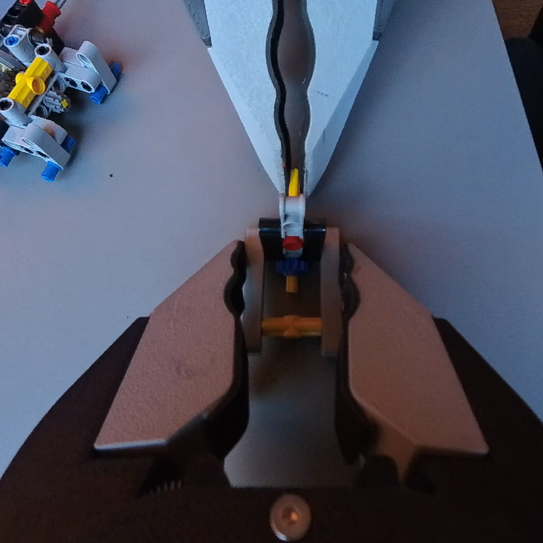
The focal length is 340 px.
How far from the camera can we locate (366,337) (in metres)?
0.085

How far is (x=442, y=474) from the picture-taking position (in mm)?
56

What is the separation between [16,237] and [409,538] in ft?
0.635

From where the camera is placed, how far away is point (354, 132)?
0.169 m

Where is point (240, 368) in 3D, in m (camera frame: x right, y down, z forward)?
(-0.007, 0.023, 0.079)

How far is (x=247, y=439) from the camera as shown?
0.137 meters

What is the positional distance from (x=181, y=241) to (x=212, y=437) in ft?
0.355

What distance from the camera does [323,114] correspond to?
13.3 centimetres

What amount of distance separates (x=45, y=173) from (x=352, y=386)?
17.0cm

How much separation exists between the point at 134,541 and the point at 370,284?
0.083 meters

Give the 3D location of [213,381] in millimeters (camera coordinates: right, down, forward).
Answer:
(-12, 25, 75)

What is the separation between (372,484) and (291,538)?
1.6cm

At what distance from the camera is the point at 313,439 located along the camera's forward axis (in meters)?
0.134

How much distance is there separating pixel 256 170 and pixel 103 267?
0.085 meters

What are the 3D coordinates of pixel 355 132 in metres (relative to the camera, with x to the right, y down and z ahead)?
(0.043, -0.069, 0.169)

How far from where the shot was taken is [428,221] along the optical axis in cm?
15.4

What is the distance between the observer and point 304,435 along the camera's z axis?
0.135 m

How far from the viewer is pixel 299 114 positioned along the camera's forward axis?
17.5 cm
